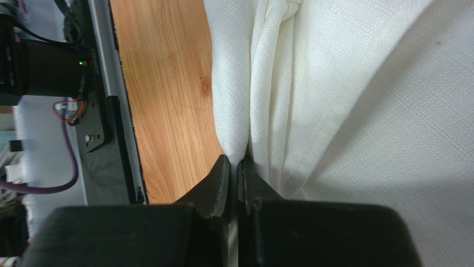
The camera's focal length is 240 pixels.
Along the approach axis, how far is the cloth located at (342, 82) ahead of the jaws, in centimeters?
0.9 centimeters forward.

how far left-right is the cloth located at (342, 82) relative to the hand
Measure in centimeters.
5.2 centimeters right, roughly.

